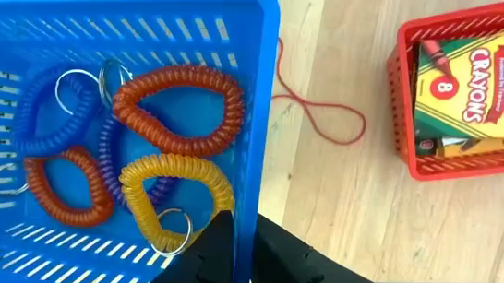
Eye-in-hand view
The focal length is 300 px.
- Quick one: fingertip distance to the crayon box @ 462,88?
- about 8.2 in
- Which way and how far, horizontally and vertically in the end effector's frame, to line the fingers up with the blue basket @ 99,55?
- left 3.4 in, up 2.3 in
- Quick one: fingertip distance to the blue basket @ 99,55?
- about 6.2 in
